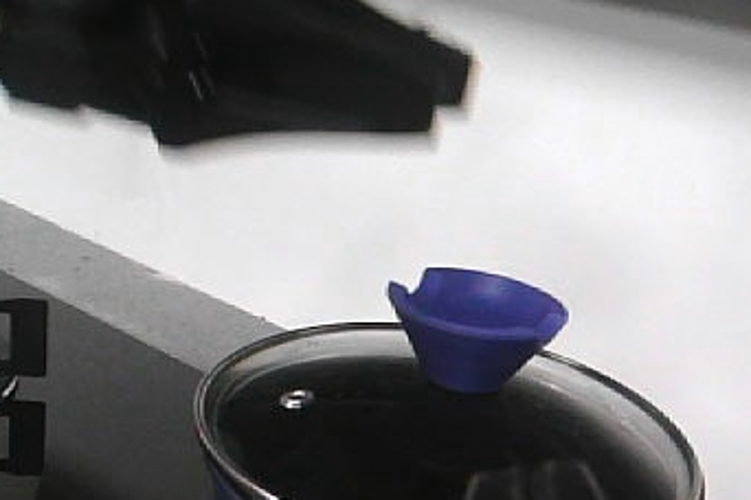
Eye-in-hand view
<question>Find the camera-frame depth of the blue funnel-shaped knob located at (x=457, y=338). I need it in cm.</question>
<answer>34</answer>
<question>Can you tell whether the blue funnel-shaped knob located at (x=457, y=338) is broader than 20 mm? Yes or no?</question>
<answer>yes</answer>
